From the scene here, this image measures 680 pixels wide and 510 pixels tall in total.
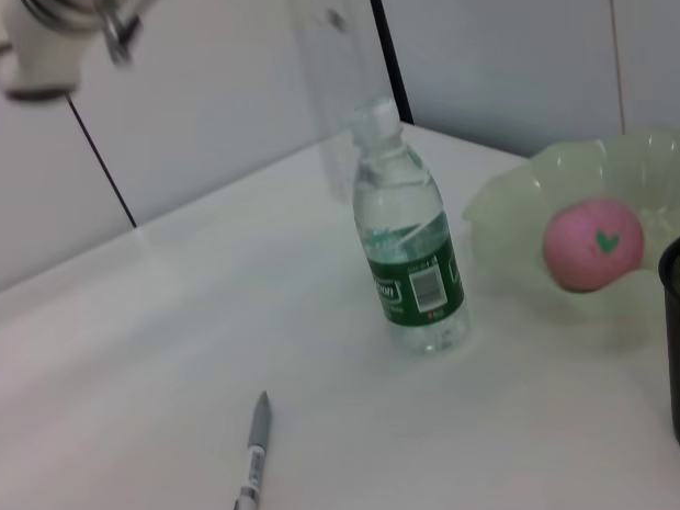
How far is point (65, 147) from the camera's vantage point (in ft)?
2.55

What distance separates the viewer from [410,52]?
0.87 meters

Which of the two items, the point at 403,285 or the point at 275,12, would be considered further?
the point at 275,12

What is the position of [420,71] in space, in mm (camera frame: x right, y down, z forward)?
(105, -238, 867)

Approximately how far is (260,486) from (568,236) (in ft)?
0.85

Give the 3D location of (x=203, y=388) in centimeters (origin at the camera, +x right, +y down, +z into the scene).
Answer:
(-10.5, 10.3, 51.3)

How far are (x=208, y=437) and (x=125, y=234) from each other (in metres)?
0.43

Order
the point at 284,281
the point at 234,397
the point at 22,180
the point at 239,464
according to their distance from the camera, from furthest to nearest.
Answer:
the point at 22,180
the point at 284,281
the point at 234,397
the point at 239,464

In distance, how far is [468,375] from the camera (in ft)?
1.44

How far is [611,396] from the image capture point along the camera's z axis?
390 mm

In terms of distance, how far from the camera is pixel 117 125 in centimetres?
79.7

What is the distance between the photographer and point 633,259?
0.45 metres

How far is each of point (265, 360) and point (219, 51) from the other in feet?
1.48

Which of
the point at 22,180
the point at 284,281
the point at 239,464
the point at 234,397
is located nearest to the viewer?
the point at 239,464

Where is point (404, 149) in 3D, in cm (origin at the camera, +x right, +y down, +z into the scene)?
(4.0, -6.6, 41.5)

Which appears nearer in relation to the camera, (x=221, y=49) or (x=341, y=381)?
(x=341, y=381)

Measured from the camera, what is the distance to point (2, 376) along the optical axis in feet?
2.03

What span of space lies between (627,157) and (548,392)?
236 millimetres

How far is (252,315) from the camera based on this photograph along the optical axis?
1.913 ft

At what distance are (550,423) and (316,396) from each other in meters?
0.16

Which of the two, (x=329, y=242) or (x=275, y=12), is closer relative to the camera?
(x=329, y=242)

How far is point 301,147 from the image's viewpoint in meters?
0.92

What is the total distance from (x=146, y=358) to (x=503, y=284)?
0.31 metres
